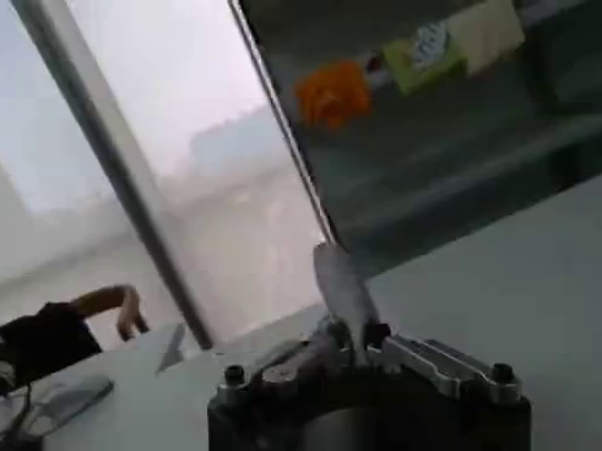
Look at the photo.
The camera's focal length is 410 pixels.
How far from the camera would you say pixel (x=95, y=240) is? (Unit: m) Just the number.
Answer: 1.78
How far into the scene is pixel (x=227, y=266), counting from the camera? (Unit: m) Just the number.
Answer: 1.80
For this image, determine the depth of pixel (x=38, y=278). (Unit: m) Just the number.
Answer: 1.80
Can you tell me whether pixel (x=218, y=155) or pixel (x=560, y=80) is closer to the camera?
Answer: pixel (x=560, y=80)
